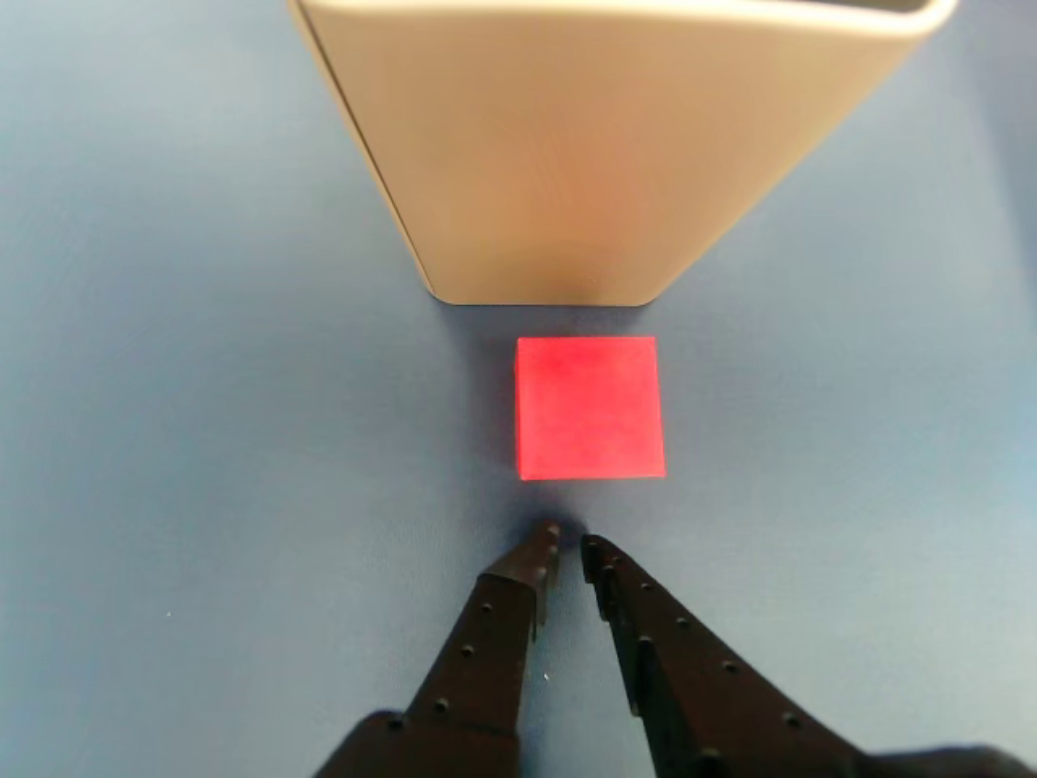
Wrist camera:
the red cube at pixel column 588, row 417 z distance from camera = 10 centimeters
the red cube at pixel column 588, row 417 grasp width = 4 centimeters
